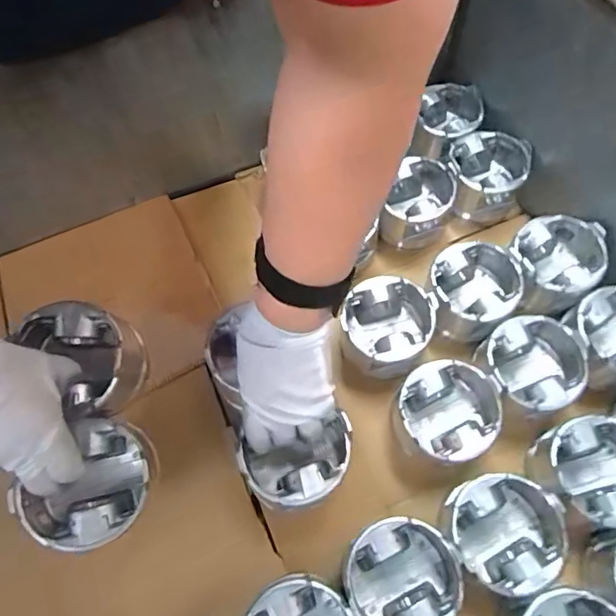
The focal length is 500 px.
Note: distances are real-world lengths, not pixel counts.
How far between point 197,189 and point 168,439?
38.1 cm

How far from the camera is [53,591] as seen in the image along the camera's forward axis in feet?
1.85

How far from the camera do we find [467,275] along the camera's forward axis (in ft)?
2.00

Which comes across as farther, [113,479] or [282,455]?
[282,455]

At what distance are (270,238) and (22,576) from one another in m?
0.49

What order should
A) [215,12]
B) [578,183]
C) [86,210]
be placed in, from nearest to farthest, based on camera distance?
[215,12] → [578,183] → [86,210]

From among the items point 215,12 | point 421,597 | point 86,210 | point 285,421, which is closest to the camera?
point 285,421

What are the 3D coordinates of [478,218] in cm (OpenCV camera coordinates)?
(23.8, -12.6, 69.4)

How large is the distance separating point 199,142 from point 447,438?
0.48 meters

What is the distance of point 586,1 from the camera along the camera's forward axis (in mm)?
473

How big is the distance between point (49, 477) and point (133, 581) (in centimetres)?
27.7

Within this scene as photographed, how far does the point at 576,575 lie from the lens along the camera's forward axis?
495mm

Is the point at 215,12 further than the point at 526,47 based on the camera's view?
No

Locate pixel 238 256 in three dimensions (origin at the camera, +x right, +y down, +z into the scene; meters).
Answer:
(-0.100, -0.076, 0.720)

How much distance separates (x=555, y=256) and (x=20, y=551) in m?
0.72

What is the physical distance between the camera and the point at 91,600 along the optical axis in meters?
0.58

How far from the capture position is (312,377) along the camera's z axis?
413mm

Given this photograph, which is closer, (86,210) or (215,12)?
(215,12)

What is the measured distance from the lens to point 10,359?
0.36m

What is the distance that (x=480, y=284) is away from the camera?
61.4 cm

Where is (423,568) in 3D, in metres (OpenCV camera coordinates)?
(0.111, 0.250, 0.487)

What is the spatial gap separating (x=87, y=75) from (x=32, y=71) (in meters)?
0.05

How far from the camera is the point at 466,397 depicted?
1.809 feet
